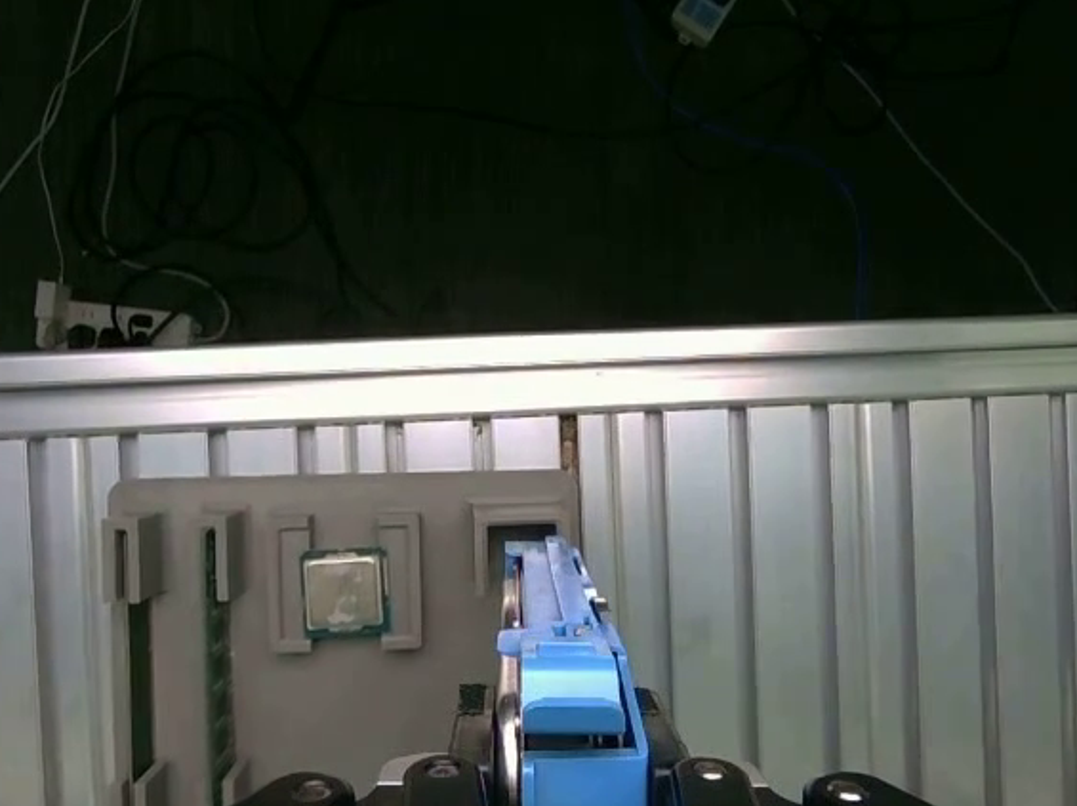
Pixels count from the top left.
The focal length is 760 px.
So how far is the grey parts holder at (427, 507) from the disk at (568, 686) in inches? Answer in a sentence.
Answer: distance from the grey parts holder to the disk is roughly 8.3 inches
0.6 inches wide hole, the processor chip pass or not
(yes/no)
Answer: no
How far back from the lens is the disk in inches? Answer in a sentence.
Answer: In this image, the depth of the disk is roughly 5.0 inches.
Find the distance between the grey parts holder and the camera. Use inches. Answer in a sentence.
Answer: The camera sees the grey parts holder at a depth of 13.1 inches.
